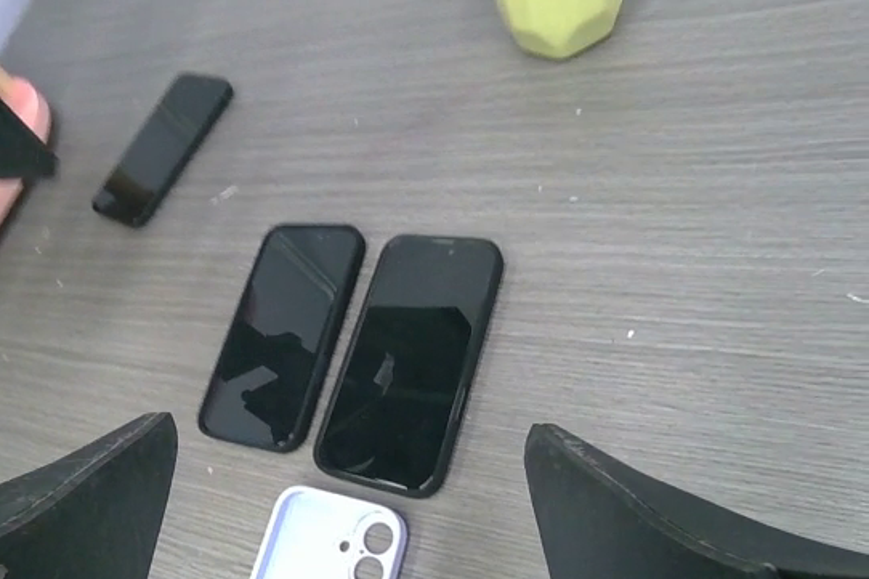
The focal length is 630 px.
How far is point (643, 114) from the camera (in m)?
0.358
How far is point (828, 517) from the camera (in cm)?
25.2
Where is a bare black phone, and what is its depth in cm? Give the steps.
Location: (198, 100)
Edge pixels: (113, 220), (211, 77)
Span in pixels = sqrt((211 - 113)^2 + (220 - 77)^2) = 173 px
True span: about 14.6 cm
Distance from the camera = focal length * true span / span in pixels = 630 * 14.6 / 173 = 53.2 cm
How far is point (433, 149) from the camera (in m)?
0.409
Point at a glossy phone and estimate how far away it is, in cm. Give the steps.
Location: (286, 324)
Edge pixels: (246, 445), (315, 225)
Span in pixels = sqrt((315 - 246)^2 + (445 - 225)^2) = 231 px
True span: about 14.9 cm
Distance from the camera = focal length * true span / span in pixels = 630 * 14.9 / 231 = 40.6 cm
